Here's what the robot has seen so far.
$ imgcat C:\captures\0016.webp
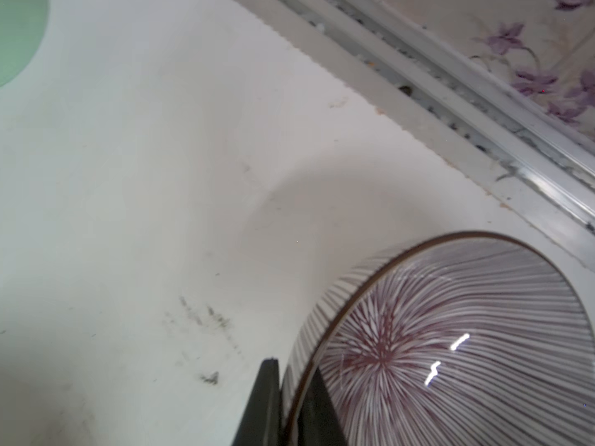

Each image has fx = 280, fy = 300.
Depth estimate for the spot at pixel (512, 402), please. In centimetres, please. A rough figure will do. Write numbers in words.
thirteen centimetres

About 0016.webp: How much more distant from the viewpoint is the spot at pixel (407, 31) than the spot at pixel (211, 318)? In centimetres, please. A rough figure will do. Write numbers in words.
five centimetres

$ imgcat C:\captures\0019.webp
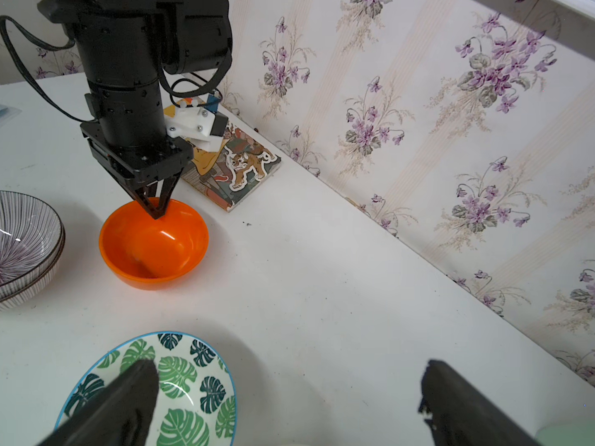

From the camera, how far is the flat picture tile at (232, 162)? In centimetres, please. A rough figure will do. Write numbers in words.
fifty centimetres

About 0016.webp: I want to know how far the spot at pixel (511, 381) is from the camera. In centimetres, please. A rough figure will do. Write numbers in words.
thirteen centimetres

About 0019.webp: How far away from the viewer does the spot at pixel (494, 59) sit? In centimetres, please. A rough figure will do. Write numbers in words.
forty centimetres

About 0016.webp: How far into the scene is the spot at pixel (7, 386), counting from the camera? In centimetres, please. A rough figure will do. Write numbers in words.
sixteen centimetres

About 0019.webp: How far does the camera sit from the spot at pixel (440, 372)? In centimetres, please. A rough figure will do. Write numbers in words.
nine centimetres

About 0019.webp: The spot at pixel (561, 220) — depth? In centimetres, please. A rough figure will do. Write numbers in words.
forty-five centimetres

